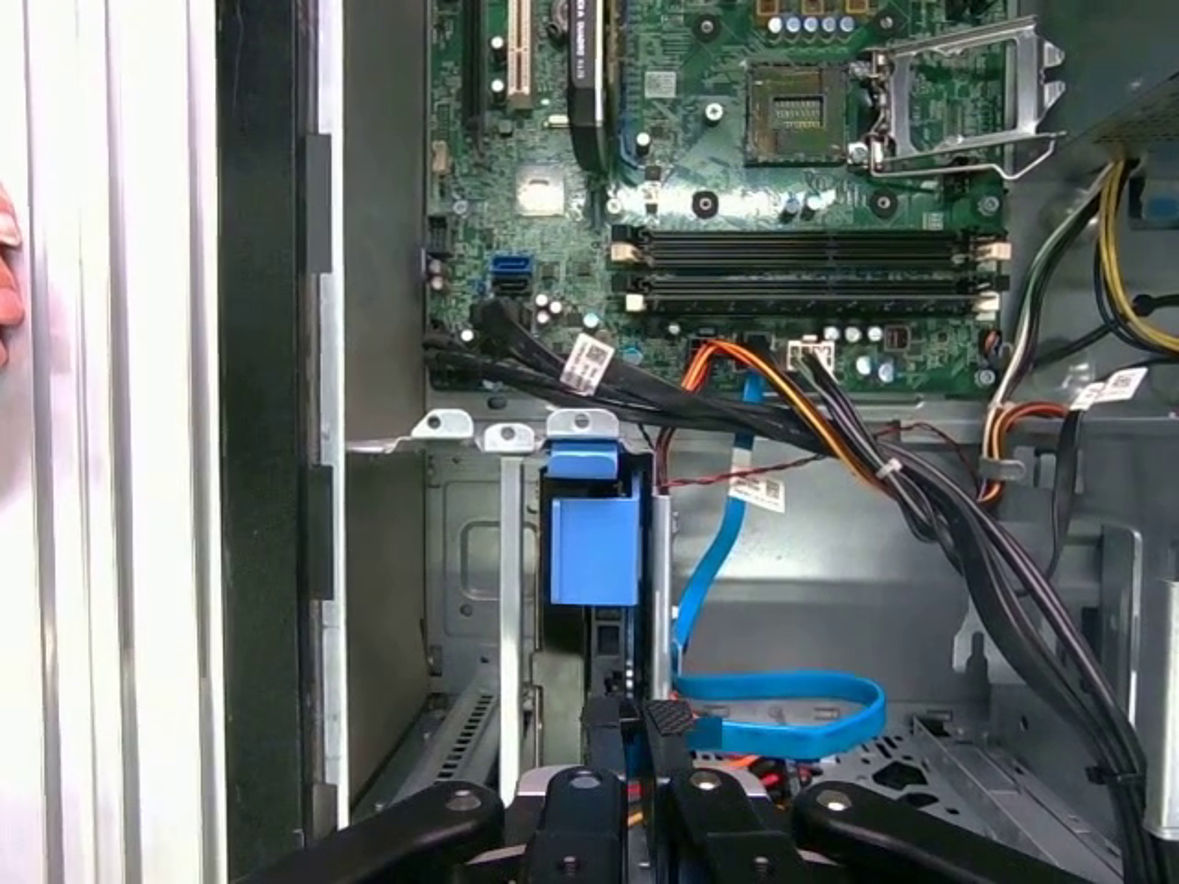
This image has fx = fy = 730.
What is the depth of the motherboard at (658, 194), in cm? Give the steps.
True size ~ 24.7 cm
Edges: (428, 192), (1005, 198)
Size in the image = sqrt((1005 - 428)**2 + (198 - 192)**2) = 577 px
Distance = focal length * true size / size in the image = 730 * 24.7 / 577 = 31.2 cm
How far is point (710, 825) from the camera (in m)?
0.103
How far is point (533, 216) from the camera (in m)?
0.318
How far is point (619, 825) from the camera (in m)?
0.105
